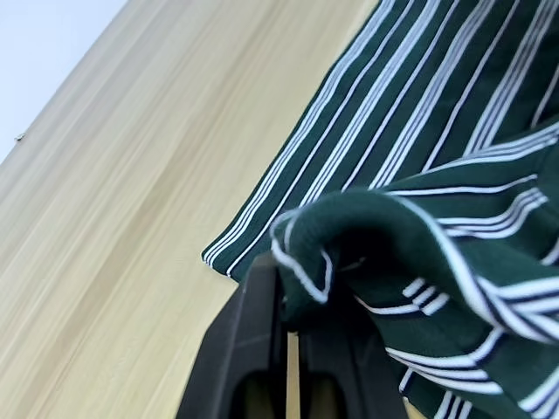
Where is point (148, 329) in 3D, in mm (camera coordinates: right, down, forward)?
(-99, 76, 194)

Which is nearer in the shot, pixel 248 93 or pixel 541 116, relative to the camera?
pixel 541 116

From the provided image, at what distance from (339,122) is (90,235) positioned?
27.8 cm

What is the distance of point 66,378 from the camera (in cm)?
20.8

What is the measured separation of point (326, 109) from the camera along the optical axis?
206mm

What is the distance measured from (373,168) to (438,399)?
0.122m

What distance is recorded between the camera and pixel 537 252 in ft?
0.334

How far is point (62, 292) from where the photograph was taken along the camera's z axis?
0.260m

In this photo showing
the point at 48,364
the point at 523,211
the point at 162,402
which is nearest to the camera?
the point at 523,211

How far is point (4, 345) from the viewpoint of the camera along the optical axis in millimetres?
266

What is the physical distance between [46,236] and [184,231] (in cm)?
23.8

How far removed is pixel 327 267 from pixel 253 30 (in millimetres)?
348

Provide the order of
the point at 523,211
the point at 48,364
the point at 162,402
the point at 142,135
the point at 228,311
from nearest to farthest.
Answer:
1. the point at 228,311
2. the point at 523,211
3. the point at 162,402
4. the point at 48,364
5. the point at 142,135

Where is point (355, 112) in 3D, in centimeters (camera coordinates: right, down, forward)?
(5.2, -8.3, 19.3)

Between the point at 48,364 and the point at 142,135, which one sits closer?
the point at 48,364

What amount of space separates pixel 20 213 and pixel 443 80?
21.62 inches

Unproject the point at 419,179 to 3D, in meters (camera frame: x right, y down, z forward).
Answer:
(0.072, -0.025, 0.140)

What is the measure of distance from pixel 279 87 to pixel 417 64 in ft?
0.383

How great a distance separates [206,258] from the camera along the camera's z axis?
194 mm

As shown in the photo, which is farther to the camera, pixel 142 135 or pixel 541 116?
pixel 142 135

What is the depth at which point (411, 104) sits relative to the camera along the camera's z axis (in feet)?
0.578

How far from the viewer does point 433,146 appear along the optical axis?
0.516 feet

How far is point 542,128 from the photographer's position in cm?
13.3
